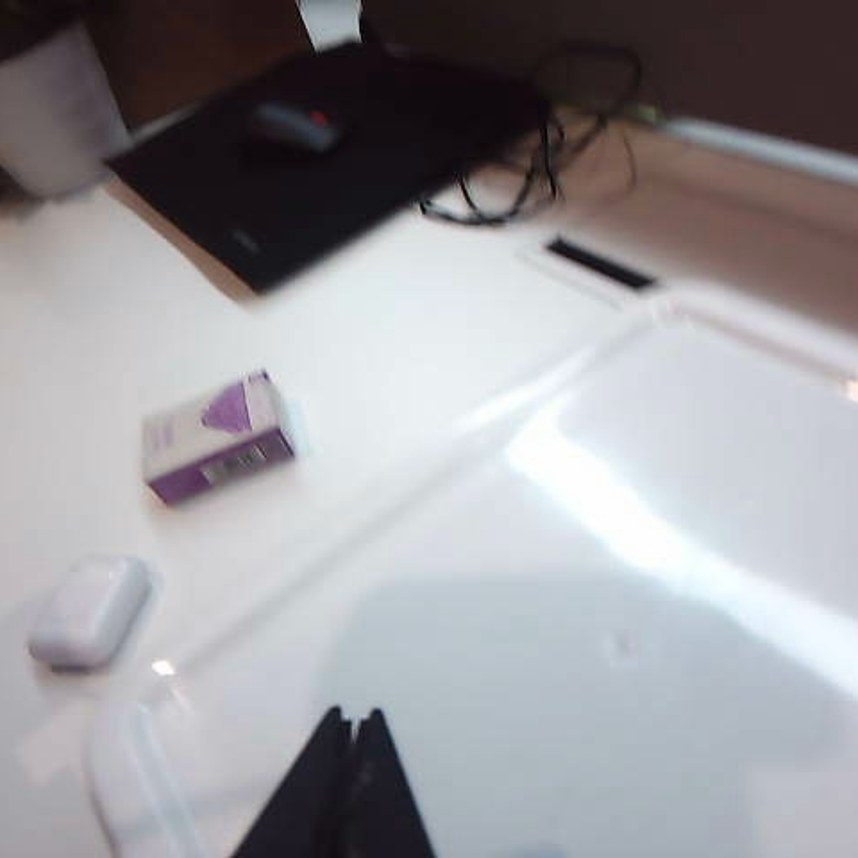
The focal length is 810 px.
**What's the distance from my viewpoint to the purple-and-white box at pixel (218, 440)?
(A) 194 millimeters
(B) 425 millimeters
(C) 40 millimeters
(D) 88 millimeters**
B

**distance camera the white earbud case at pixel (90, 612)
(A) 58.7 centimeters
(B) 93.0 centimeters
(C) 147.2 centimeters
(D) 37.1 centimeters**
D

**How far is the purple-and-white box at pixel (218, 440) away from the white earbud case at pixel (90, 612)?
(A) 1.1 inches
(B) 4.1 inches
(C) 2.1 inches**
B

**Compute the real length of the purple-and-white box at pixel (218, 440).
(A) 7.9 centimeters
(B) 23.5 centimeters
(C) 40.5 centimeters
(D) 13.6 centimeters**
A

